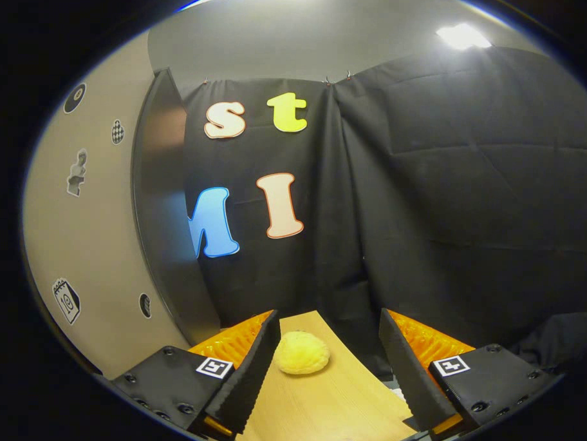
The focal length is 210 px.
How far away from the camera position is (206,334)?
0.437 metres

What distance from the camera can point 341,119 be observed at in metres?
0.892

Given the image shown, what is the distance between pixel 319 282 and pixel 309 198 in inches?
16.98

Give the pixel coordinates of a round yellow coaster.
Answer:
(301, 353)

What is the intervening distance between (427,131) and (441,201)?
0.954 feet

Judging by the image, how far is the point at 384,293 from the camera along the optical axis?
70.5 centimetres

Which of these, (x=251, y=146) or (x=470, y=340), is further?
(x=251, y=146)

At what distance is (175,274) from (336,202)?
69.9cm

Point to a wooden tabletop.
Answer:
[327,405]

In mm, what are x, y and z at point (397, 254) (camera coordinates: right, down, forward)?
(375, 142, 670)

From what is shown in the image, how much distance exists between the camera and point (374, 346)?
0.762m

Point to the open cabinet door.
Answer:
(92, 237)

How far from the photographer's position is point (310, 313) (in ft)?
2.580

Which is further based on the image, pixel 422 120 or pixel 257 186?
pixel 257 186

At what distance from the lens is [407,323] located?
0.102 meters

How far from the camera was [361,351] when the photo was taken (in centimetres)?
81.3

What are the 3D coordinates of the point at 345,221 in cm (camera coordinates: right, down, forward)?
(22.1, 0.4, 85.1)

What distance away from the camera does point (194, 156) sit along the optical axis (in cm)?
73.2

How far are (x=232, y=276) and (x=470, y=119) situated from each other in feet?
3.597
